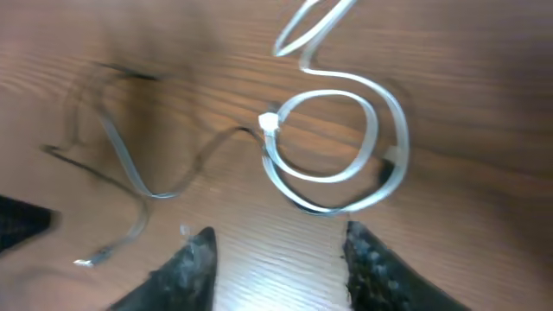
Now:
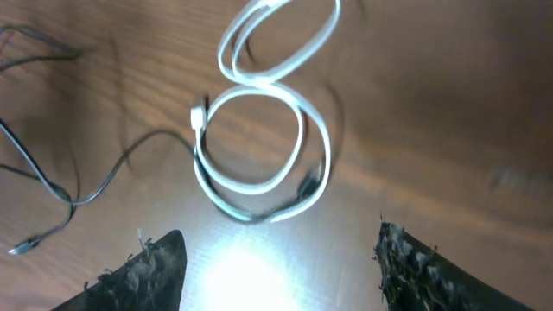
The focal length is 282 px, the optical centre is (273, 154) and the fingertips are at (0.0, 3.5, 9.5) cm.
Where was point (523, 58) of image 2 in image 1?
out of view
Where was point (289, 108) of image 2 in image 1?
[358, 103]
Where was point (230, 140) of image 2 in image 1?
[301, 138]
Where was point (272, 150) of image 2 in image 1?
[344, 143]
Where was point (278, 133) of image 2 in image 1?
[349, 126]
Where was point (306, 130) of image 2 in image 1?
[376, 120]
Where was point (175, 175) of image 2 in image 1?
[248, 176]
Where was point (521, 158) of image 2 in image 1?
out of view
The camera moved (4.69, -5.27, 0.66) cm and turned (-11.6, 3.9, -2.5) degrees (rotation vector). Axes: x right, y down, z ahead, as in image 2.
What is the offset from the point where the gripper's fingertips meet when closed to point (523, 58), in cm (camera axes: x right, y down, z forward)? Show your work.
Match in image 1: out of view, so can't triangulate
Depth: about 19.1 cm
Right of the camera: about 17.1 cm
Down from the camera: about -6.6 cm
Offset = (right, down, depth) - fingertips = (17.1, -6.6, 19.1) - (0.0, 3.5, 9.5) = (17.1, -10.1, 9.6) cm
Between the fingers? no
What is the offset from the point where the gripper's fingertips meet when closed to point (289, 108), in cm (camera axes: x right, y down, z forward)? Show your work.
Match in image 1: (358, 103)
Lens distortion: small
With the camera's turn undone = (358, 103) rotated by (11.6, -3.9, 2.5) degrees = (345, 46)
Shift in y = 46 - 108 = -62 px
Pixels from centre = 46 - 154 = -108 px
Depth = (focal length * move down - pixels from centre * move ahead) / shift = (282 * (-5.27) - (-108) * 0.66) / (-62) = (-1486.14 - (-71.28)) / (-62) = -1414.86 / (-62) = 22.8 cm
Right of the camera = (x - centre x) * depth / focal length = (289 - 273) * 22.8 / 282 = 1.3 cm
Down from the camera = (y - centre y) * depth / focal length = (108 - 154) * 22.8 / 282 = -3.7 cm
Offset = (right, down, depth) - fingertips = (1.3, -3.7, 22.8) - (0.0, 3.5, 9.5) = (1.3, -7.2, 13.3) cm
Between the fingers? no
